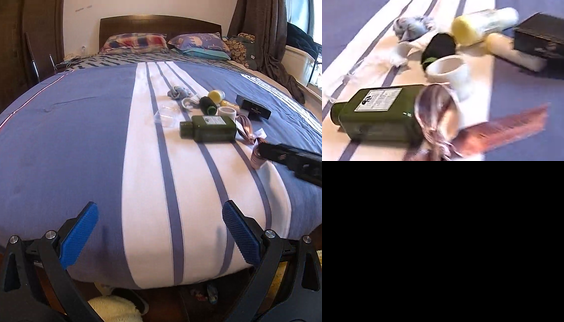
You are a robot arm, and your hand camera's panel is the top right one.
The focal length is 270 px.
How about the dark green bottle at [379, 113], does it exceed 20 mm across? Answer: Yes.
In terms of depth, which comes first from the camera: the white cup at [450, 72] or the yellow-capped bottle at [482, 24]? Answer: white cup
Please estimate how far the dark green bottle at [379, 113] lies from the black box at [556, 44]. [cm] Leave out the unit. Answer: 14.4
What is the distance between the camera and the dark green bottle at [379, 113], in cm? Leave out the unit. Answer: 18.1
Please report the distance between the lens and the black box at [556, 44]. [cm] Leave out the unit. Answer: 18.5
